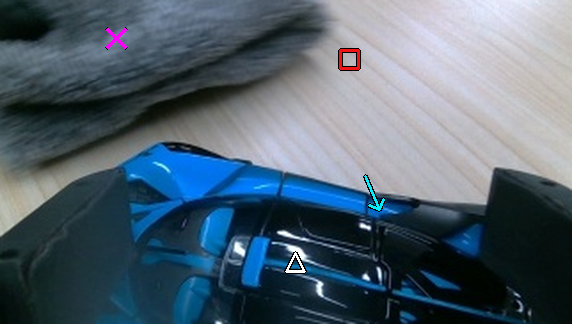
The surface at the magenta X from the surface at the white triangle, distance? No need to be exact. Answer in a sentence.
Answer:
The Euclidean distance from the surface at the magenta X to the surface at the white triangle measures 0.10 meters.
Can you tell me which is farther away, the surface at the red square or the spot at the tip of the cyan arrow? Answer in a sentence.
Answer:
Checking the surface at the red square against the spot at the tip of the cyan arrow, the farther from the camera turns out to be the surface at the red square.
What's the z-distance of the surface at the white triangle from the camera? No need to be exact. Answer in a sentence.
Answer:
Measured from the camera, the surface at the white triangle is 0.08 meters away.
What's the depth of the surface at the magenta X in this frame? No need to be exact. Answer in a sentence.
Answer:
From where the picture was taken, the surface at the magenta X is about 0.13 meters away.
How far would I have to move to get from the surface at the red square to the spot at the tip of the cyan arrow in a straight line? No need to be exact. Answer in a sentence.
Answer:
The estimated distance from the spot at the tip of the cyan arrow to the surface at the red square is 0.09 meters.
